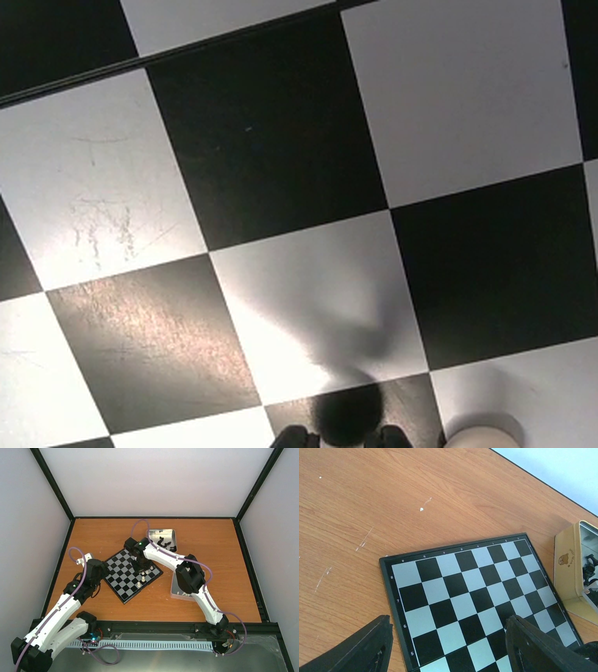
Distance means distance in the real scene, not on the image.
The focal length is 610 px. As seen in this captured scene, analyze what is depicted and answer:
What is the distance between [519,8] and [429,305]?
0.049 meters

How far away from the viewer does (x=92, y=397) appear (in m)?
0.117

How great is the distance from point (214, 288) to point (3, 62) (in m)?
0.049

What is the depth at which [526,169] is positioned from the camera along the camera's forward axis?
0.095m

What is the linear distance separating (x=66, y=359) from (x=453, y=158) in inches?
3.11

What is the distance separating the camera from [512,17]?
8.9 centimetres

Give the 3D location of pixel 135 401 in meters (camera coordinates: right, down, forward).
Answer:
(-0.031, 0.034, 0.117)

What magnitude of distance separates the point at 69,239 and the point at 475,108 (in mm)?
71

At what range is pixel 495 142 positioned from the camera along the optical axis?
9.4cm

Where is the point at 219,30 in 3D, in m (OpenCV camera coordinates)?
(-0.012, -0.029, 0.094)

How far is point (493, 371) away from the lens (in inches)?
4.20

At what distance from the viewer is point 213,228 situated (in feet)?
0.341

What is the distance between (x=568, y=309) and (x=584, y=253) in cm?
1.0

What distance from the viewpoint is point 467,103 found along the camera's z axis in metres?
0.093

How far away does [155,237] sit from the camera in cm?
10.6

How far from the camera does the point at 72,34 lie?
97 millimetres

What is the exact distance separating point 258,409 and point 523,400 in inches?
1.93

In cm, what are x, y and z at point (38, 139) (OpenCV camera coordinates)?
(-4.2, -1.4, 10.3)
